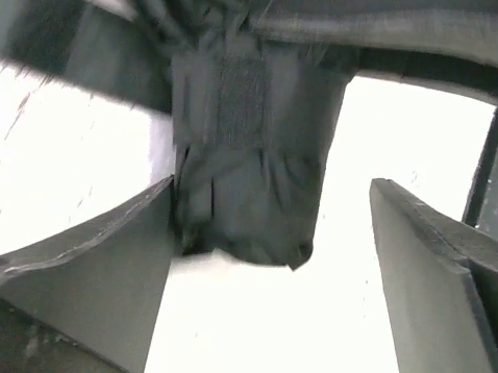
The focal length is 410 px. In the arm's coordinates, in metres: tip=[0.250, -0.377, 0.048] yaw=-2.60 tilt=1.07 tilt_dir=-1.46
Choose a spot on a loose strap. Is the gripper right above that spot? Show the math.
Loose strap: at (55, 29)
Spot straight below the gripper: (278, 189)
Offset right in the picture ≈ -0.069 m
Offset up in the picture ≈ 0.053 m
Picture right, in the arm's axes = (cos(yaw), sin(yaw)) = (cos(-2.60), sin(-2.60)) = (-0.857, -0.516)
Picture up, in the arm's axes = (-sin(yaw), cos(yaw)) = (0.516, -0.857)
Move = offset right * picture right + offset up * picture up = -0.069 * (-0.857, -0.516) + 0.053 * (0.516, -0.857) = (0.086, -0.010) m
Goal = tip + move = (0.250, -0.377) + (0.086, -0.010) = (0.336, -0.387) m
Distance to move = sqrt(0.086^2 + (-0.010)^2) = 0.087 m
Lined up (within 0.02 m)? 0.087 >= 0.02, so no
